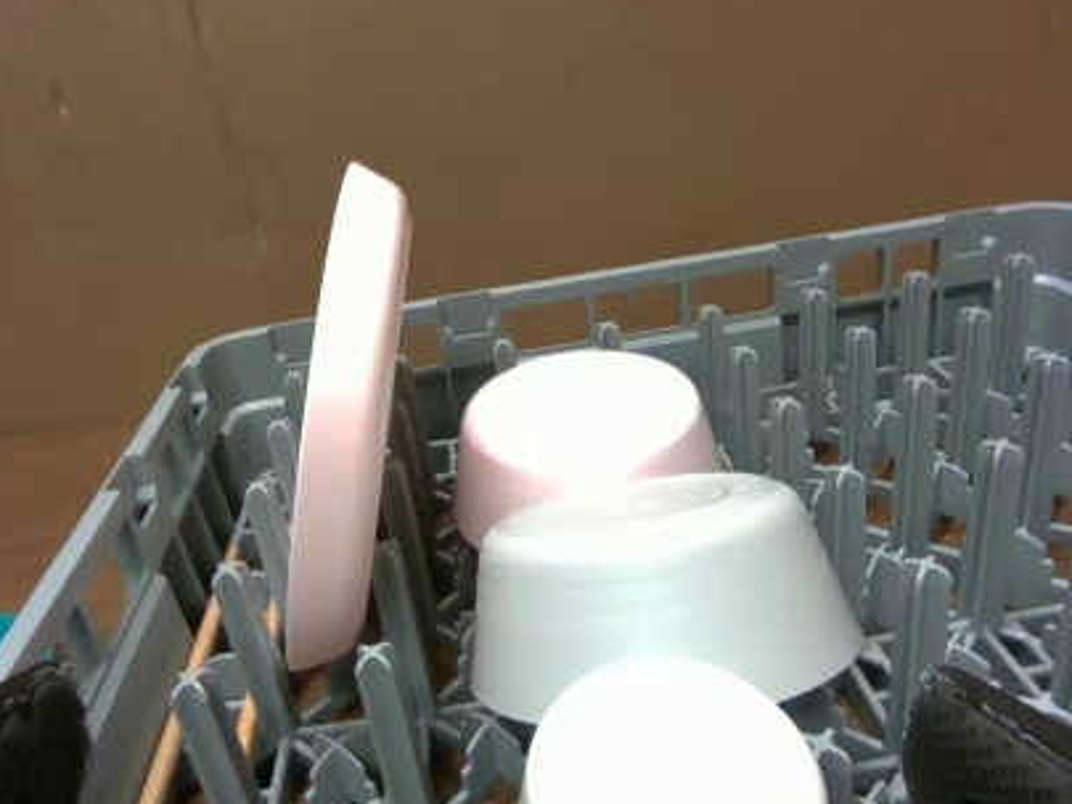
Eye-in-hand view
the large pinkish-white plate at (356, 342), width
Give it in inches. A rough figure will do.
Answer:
Just about 1 inch.
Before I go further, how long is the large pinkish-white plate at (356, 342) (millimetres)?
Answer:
It's about 156 millimetres long.
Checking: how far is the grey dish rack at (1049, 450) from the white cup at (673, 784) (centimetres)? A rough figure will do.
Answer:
The distance is about 32 centimetres.
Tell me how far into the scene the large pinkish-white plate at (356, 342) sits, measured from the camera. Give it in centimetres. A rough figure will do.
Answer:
The depth is 25 centimetres.
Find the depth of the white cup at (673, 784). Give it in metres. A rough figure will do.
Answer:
Depth: 0.16 metres.
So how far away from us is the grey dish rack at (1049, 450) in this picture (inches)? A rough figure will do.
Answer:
Roughly 15 inches from the viewpoint.
